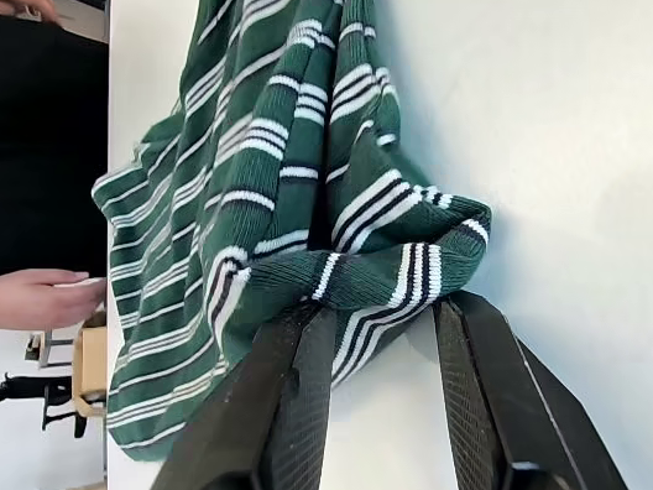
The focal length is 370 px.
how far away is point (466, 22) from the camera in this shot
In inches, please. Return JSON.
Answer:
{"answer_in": 4.2}
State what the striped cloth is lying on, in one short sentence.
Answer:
The striped cloth is lying on a white surface.
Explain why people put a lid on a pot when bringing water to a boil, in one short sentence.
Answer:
A lid keeps the heat in so the water boils faster.
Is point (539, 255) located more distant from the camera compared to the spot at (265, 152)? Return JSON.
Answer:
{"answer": false}
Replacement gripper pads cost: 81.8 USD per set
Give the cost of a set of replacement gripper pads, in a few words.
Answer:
81.8 USD per set
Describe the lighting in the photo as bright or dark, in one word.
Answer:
Bright
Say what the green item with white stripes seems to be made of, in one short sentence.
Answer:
It seems to be made of soft knitted fabric.
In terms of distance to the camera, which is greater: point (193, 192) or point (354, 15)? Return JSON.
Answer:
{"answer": "point (193, 192)"}
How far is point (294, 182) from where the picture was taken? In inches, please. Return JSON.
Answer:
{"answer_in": 4.5}
